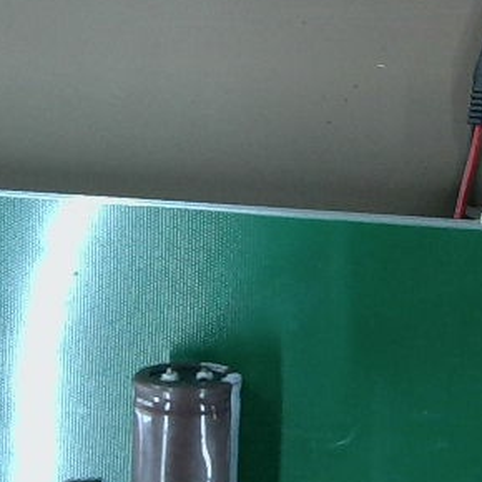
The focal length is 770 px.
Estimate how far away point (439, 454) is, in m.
0.219
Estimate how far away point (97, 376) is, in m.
0.234
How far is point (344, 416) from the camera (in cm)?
22.2
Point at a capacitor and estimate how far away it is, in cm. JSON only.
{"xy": [185, 404], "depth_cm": 20.6}
